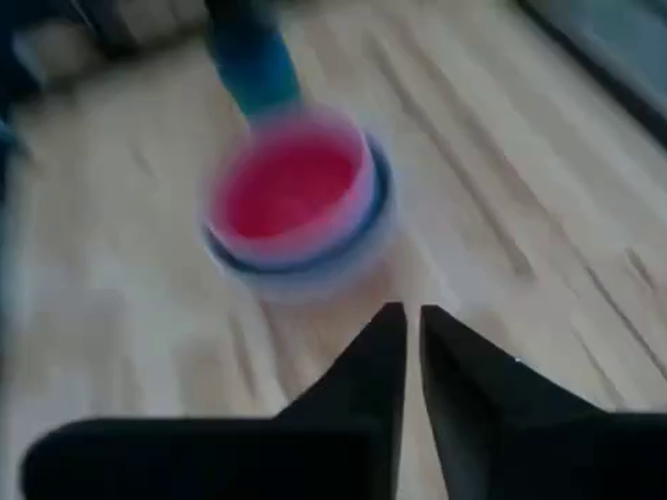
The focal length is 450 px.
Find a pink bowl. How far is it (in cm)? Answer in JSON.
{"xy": [292, 192], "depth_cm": 45.5}
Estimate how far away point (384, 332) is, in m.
0.09
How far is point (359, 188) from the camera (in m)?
0.36
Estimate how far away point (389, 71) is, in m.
0.62
